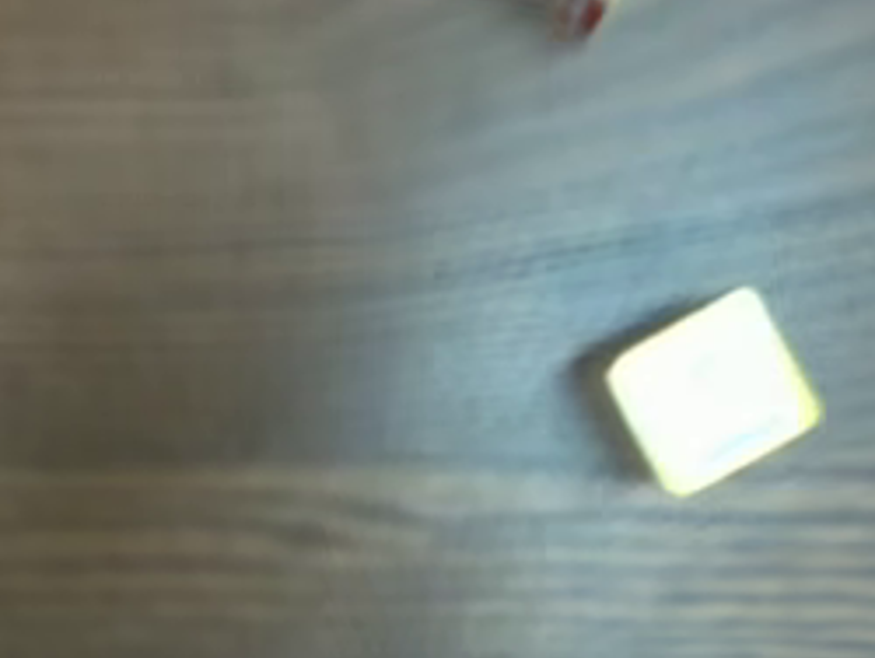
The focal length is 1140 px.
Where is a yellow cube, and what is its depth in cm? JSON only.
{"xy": [715, 397], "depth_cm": 21.2}
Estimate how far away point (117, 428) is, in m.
0.248
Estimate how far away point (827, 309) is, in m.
0.241
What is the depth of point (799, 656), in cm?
24.2
